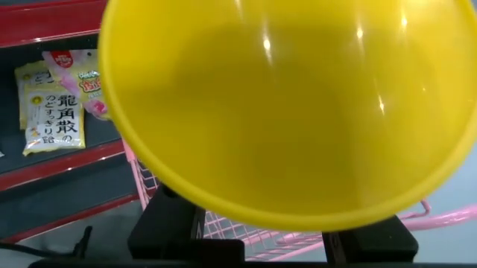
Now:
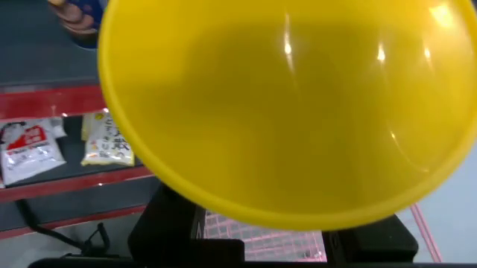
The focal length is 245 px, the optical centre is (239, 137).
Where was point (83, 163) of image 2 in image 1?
[24, 153]
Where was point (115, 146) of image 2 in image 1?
[60, 129]
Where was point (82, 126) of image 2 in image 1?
[19, 115]
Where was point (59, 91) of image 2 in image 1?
out of view
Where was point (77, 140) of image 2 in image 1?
[15, 131]
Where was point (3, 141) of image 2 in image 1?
out of view
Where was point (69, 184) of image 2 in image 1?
[12, 179]
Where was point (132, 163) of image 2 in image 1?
[83, 145]
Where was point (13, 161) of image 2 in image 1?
out of view
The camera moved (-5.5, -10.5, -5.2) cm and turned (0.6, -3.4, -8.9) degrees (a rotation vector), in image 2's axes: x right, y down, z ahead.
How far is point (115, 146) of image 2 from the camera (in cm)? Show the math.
Same point in image 1: (60, 129)
Lens distortion: small
Without the rotation = (60, 129) rotated by (-0.6, 3.4, 8.9) degrees = (84, 106)
Shift in y = 106 - 146 = -40 px
Pixels from centre = 106 - 137 = -31 px
Depth = (focal length * move down - pixels from centre * move ahead) / shift = (245 * (-10.5) - (-31) * (-5.2)) / (-40) = (-2572.5 - 161.2) / (-40) = -2733.7 / (-40) = 68.3 cm
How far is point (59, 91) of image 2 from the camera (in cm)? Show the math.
Same point in image 1: out of view, so can't triangulate
Estimated depth: about 31.0 cm
